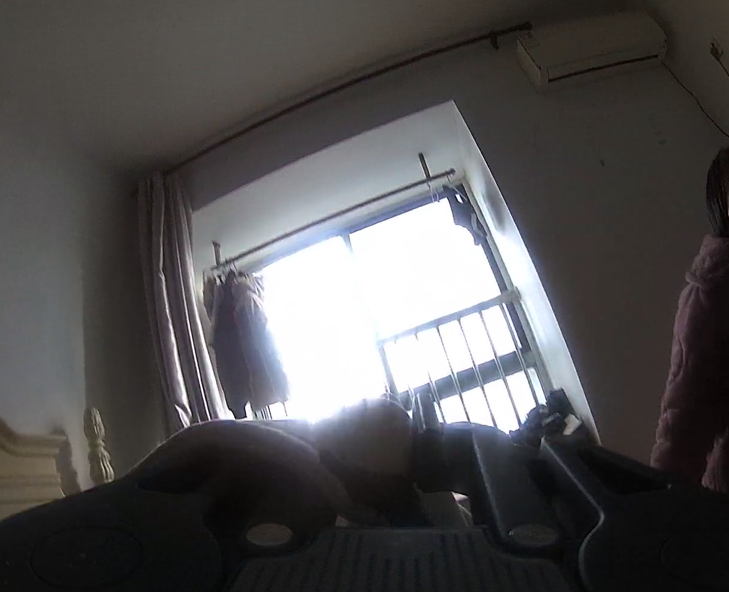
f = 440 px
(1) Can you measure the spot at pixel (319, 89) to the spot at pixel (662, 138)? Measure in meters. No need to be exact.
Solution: 1.7 meters.
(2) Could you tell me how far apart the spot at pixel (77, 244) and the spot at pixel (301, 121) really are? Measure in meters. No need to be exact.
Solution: 1.3 meters.
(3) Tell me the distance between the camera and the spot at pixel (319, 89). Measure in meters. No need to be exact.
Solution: 2.1 meters.
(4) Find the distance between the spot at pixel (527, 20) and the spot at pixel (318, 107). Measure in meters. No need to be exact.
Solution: 1.2 meters.
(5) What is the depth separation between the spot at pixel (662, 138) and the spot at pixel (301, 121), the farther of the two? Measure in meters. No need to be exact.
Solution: 0.6 meters.
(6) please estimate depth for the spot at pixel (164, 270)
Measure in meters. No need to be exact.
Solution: 2.0 meters.
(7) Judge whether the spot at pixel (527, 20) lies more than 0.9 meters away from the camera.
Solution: Yes.
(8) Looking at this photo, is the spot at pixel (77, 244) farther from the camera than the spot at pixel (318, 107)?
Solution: No.
